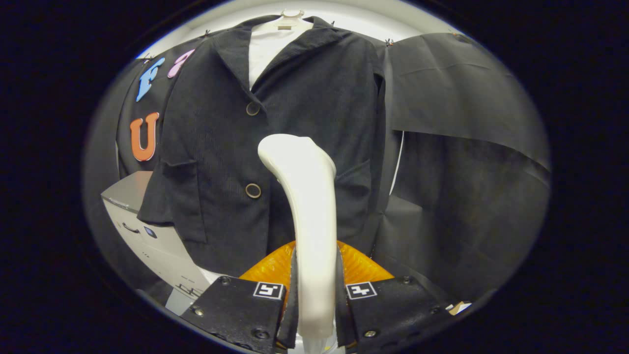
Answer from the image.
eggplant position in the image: No eggplant in view.
